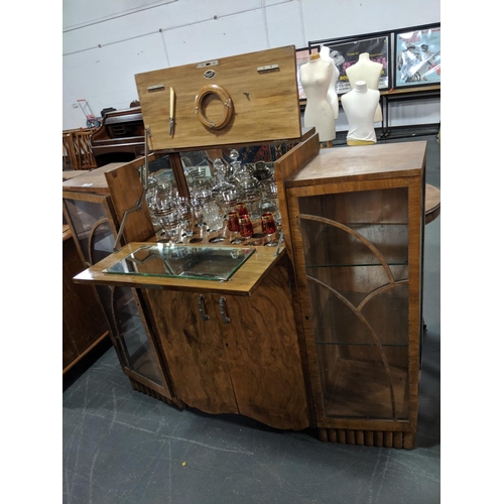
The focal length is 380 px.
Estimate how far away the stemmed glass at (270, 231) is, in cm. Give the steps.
Edge pixels: (266, 212), (272, 246)
Physical size ≈ 13.5 cm
Size in the image = √((272 − 266)² + (246 − 212)²) = 35 px
Depth = focal length × physical size / size in the image = 380 × 13.5 / 35 = 146.6 cm
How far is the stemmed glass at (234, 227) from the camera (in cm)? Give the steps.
Edge pixels: (230, 211), (237, 244)
Physical size ≈ 13.7 cm
Size in the image = √((237 − 230)² + (244 − 211)²) = 34 px
Depth = focal length × physical size / size in the image = 380 × 13.7 / 34 = 153.1 cm
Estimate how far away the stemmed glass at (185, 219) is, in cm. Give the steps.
Edge pixels: (182, 196), (189, 236)
Physical size ≈ 18.5 cm
Size in the image = √((189 − 182)² + (236 − 196)²) = 41 px
Depth = focal length × physical size / size in the image = 380 × 18.5 / 41 = 171.5 cm
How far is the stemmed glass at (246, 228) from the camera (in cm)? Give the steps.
Edge pixels: (245, 214), (246, 243)
Physical size ≈ 11.6 cm
Size in the image = √((246 − 245)² + (243 − 214)²) = 29 px
Depth = focal length × physical size / size in the image = 380 × 11.6 / 29 = 152.0 cm
